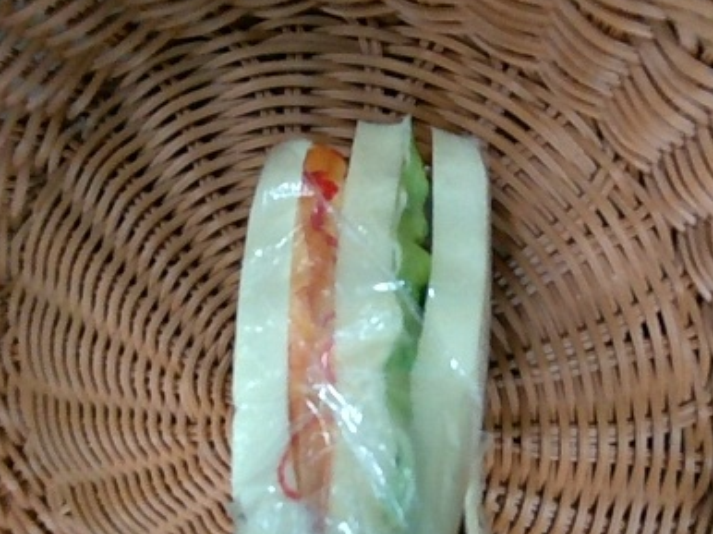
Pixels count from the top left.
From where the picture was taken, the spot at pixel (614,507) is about 7.6 inches away.
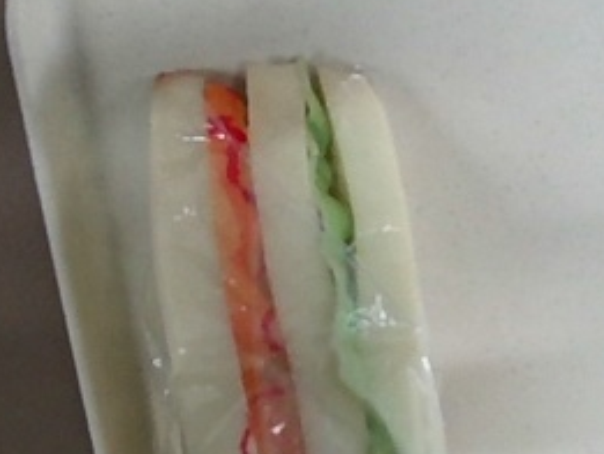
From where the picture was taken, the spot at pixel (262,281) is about 6.3 inches away.
